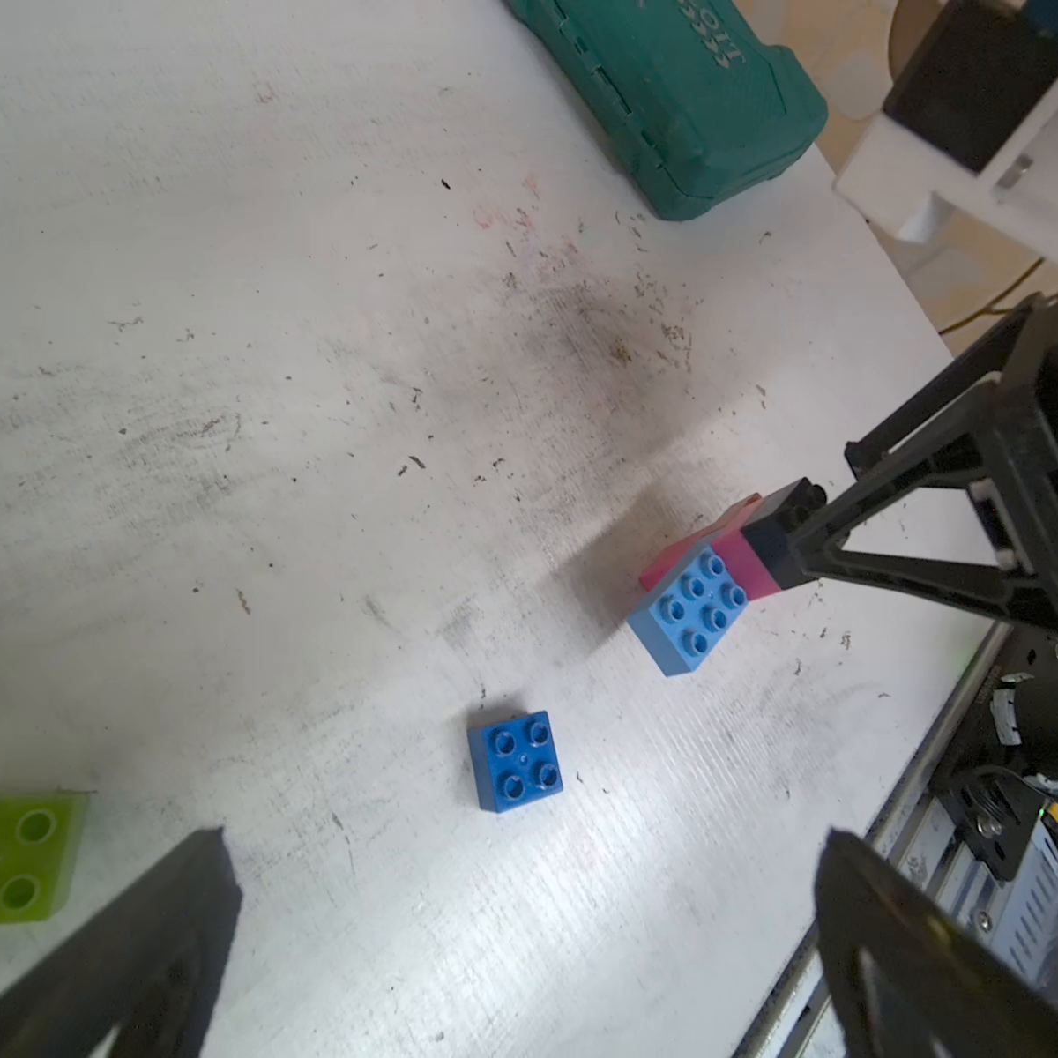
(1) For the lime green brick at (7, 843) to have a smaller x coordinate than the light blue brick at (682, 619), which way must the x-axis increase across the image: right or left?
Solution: right
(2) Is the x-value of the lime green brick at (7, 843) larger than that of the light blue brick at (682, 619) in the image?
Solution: no
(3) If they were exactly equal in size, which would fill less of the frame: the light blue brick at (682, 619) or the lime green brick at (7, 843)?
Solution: the light blue brick
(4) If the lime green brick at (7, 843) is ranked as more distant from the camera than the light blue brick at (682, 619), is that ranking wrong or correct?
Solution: wrong
